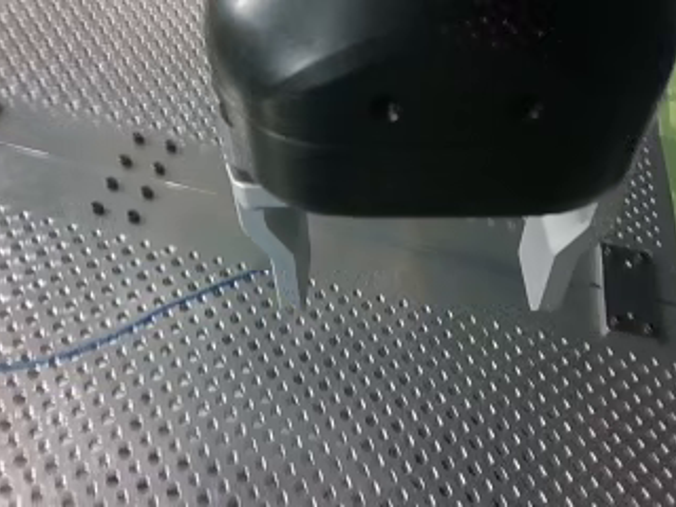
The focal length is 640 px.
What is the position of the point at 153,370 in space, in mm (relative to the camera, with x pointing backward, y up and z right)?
(-471, -85, -134)

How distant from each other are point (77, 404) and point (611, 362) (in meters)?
0.417

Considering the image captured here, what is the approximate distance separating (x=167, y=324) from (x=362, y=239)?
0.598 ft

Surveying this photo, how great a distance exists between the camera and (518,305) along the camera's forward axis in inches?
21.72

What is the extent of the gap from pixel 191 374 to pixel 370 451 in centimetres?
14.2

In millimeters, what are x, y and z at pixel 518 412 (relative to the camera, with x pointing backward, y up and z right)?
(-488, -124, 140)

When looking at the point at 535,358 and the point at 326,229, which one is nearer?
the point at 535,358

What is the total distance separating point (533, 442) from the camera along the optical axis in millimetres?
474

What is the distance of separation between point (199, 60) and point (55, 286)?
305 mm

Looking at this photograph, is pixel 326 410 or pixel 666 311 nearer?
pixel 326 410

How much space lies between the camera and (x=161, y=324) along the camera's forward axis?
0.495m

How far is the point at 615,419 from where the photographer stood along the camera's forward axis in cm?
49.6

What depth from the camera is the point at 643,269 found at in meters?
0.592

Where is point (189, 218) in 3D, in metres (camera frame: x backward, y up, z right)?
(-0.560, 0.030, -0.128)

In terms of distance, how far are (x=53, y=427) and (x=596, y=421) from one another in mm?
397

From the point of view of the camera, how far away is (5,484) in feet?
1.351

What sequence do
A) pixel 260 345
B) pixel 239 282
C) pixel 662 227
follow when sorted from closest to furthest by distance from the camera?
pixel 260 345 < pixel 239 282 < pixel 662 227

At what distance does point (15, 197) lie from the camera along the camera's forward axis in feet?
1.802

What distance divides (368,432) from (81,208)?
30.4cm

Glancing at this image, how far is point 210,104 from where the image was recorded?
65.3cm

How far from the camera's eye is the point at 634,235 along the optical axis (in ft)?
2.042

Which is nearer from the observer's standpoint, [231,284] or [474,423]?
[474,423]

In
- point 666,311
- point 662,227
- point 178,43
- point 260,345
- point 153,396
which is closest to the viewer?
point 153,396
